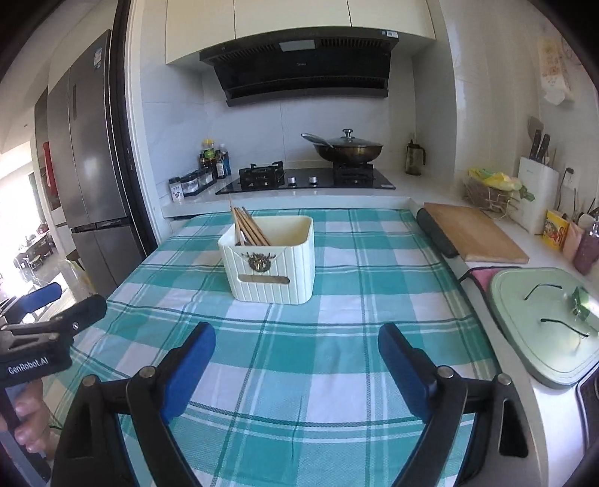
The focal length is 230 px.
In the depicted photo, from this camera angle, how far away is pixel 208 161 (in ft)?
3.827

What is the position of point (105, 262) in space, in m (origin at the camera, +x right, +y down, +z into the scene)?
(-1.187, 0.018, 1.074)

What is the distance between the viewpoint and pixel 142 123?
667 mm

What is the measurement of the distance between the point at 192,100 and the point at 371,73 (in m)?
0.978

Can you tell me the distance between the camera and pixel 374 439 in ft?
0.658

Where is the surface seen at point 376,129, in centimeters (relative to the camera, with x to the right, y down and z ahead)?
(45.6, -73.7, 109.6)

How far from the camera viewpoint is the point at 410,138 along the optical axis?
3.540 feet

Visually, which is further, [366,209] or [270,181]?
[270,181]

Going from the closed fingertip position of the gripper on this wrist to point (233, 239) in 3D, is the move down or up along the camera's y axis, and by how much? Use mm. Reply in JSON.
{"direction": "up", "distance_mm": 75}

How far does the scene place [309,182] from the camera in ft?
3.063

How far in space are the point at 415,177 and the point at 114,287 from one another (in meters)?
1.937

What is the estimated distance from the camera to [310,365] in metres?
0.309

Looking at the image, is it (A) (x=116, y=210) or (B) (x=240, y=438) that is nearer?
(B) (x=240, y=438)

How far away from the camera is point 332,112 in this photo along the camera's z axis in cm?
108.7

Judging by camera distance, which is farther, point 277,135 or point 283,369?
point 277,135

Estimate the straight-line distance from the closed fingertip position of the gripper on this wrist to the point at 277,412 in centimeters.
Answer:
20.1

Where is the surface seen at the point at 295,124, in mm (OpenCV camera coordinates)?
(-2, -769, 1151)

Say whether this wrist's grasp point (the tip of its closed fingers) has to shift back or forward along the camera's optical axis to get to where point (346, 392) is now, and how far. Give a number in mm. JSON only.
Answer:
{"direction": "forward", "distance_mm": 137}

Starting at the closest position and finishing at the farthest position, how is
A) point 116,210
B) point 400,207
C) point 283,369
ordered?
point 283,369
point 400,207
point 116,210

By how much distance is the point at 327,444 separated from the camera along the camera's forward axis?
0.675 feet

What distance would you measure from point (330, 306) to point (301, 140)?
1.098 metres

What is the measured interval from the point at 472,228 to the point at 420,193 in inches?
13.93

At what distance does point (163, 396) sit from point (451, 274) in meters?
0.533

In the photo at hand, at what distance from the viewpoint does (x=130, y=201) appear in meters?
0.810

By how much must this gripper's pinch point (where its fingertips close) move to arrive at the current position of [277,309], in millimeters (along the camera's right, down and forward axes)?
(-35, 55, 286)

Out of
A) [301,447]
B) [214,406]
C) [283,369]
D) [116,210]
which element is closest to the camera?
[301,447]

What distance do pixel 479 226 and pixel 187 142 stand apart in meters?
1.321
